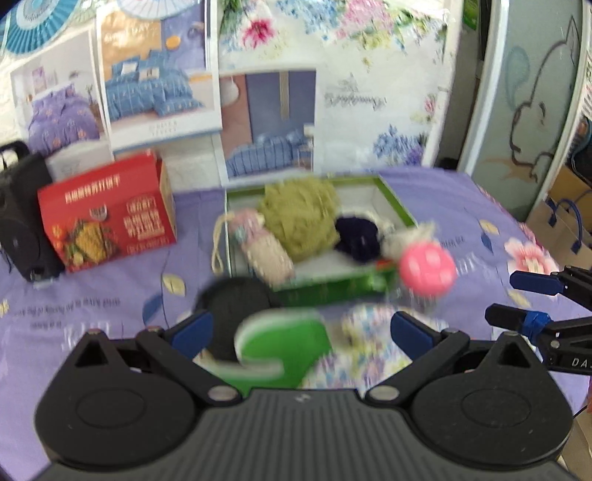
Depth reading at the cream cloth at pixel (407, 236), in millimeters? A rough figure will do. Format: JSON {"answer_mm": 348}
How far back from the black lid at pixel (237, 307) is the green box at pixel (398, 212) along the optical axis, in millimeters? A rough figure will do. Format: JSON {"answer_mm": 218}
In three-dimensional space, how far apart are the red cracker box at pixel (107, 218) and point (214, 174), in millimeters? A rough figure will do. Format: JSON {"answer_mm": 230}
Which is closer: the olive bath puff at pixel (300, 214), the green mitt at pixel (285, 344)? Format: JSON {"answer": "green mitt"}
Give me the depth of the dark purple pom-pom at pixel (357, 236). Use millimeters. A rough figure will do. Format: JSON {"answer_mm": 394}
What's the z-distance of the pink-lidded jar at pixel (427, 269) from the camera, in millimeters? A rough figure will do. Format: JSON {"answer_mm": 261}
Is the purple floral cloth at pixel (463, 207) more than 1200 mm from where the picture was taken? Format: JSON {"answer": false}
